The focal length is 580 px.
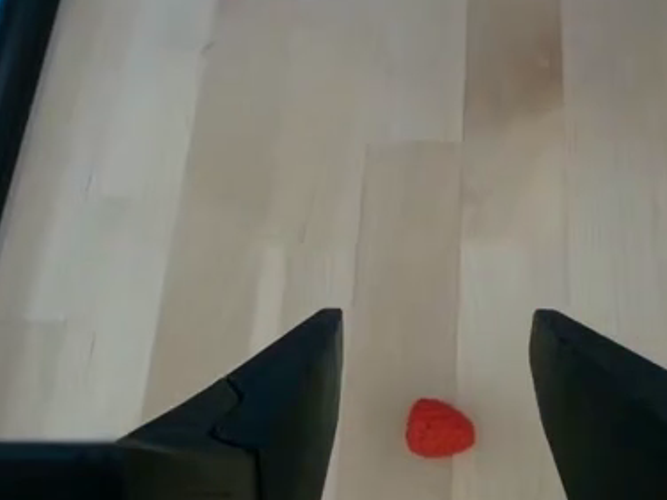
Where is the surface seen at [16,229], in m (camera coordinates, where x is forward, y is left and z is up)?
(0.310, 0.161, 0.011)

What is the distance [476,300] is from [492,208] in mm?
43

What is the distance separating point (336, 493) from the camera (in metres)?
0.240

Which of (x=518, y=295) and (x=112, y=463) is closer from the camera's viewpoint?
(x=112, y=463)

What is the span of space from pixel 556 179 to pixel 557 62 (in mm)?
61

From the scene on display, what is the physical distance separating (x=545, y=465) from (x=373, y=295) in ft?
0.328

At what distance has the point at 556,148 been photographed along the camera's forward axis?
25.7cm

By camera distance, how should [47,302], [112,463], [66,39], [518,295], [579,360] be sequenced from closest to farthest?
[112,463]
[579,360]
[518,295]
[47,302]
[66,39]

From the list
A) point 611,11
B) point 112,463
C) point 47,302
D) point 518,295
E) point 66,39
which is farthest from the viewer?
point 66,39

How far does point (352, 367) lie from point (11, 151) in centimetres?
21.8

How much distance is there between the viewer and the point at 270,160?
288mm

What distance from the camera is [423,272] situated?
256 millimetres

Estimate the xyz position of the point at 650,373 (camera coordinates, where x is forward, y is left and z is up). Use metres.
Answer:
(0.074, -0.043, -0.017)

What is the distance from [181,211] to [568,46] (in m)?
0.207

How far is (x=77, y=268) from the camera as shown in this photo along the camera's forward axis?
296 millimetres

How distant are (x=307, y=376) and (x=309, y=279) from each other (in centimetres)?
18.8

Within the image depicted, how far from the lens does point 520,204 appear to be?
25.4cm

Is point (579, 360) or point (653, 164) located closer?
point (579, 360)

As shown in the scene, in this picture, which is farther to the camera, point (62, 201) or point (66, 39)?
point (66, 39)

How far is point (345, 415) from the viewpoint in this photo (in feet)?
0.813

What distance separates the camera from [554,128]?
260 millimetres

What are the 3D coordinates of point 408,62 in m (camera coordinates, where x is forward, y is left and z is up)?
(0.286, -0.039, 0.095)

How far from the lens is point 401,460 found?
0.238 meters
